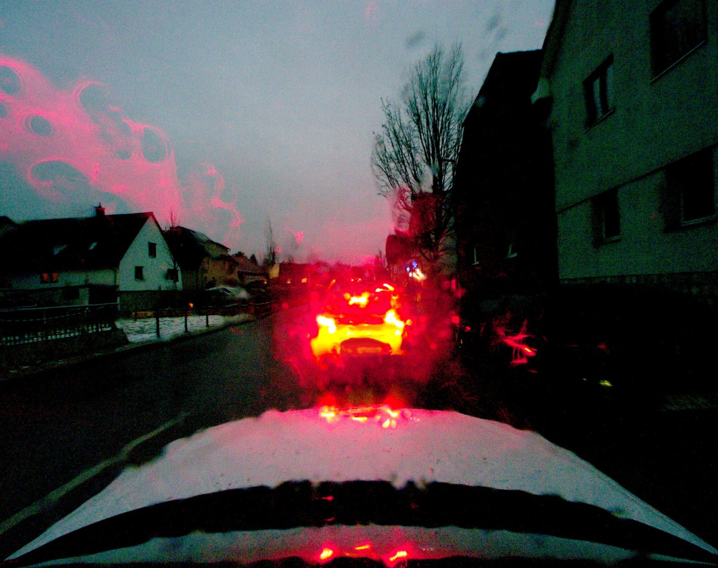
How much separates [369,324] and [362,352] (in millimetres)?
543

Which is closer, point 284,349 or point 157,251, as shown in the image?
point 284,349

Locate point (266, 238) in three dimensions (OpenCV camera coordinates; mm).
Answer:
(-7218, -3493, 24711)

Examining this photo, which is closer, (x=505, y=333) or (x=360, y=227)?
(x=505, y=333)

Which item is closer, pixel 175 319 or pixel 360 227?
pixel 360 227

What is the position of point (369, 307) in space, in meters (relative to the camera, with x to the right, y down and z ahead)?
(0.19, 0.46, 6.21)

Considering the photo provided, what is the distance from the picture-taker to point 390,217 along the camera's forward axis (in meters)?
10.6

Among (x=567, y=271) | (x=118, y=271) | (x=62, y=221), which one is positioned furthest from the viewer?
(x=62, y=221)

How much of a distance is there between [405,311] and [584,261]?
10.2 m

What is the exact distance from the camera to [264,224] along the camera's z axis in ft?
81.1

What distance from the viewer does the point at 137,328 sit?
1328cm

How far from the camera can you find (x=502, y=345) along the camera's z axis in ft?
13.4

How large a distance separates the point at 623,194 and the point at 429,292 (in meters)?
21.6

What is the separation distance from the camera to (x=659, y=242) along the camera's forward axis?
6138mm

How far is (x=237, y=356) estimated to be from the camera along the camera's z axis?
7.06 metres

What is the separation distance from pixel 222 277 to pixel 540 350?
53.9 meters

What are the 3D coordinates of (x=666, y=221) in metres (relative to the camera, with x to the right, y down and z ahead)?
(5.69, -1.14, 6.04)

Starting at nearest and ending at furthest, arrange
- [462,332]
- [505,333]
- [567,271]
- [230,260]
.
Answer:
[505,333], [462,332], [567,271], [230,260]

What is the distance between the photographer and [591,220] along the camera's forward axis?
8029 millimetres

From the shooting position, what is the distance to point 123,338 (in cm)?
824

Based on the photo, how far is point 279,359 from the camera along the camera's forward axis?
22.8ft

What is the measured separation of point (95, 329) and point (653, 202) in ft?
41.0

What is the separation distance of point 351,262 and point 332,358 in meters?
1.83
